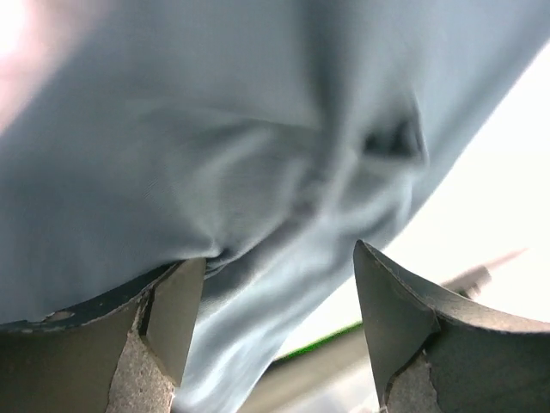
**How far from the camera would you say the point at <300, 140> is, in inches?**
about 5.4 inches

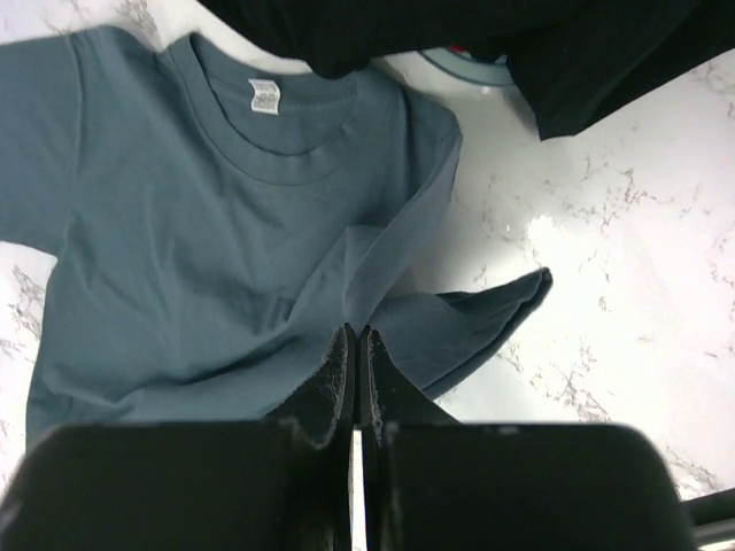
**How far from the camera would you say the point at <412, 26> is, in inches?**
about 9.3 inches

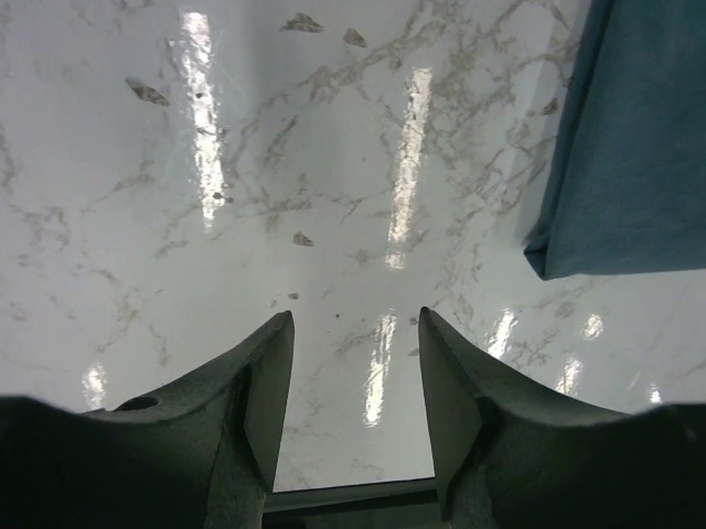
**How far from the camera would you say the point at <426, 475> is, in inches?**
about 13.4 inches

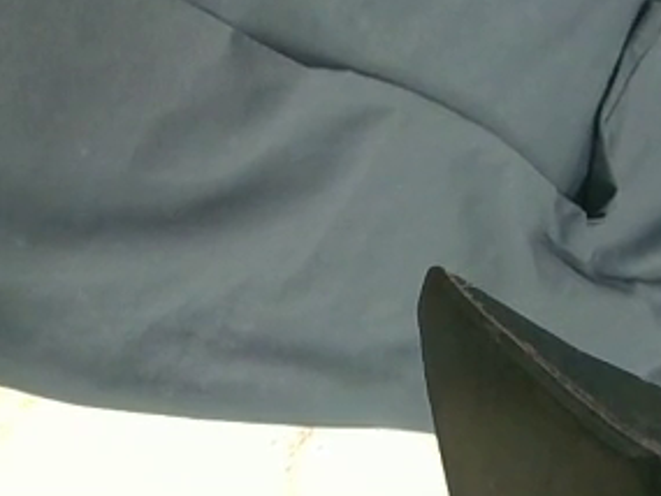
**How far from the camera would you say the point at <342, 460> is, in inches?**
about 16.0 inches

